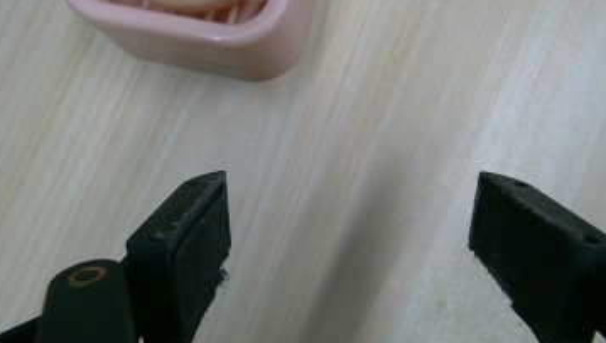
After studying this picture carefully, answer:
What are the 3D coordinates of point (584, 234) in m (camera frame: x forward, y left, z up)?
(0.065, -0.052, -0.012)

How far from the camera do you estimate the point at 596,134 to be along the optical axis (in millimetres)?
139

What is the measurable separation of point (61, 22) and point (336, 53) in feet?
0.402

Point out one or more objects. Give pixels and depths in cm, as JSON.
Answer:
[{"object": "soap dish", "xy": [206, 32], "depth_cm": 12.3}]

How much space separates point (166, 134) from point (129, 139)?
16 mm

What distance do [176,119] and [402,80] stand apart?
0.314 feet

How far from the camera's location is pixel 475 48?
146 mm

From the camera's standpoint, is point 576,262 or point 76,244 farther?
point 76,244

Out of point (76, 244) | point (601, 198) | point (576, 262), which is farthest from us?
point (76, 244)

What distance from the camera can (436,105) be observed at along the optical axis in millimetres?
146

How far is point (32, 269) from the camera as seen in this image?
0.524 feet

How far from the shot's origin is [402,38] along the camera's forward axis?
0.149 metres

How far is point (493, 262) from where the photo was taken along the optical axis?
88mm

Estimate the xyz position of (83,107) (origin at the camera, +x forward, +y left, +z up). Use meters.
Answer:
(0.162, 0.095, 0.028)

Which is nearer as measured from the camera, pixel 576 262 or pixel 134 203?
pixel 576 262

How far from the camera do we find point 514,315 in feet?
0.455

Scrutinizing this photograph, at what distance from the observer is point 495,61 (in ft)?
0.476
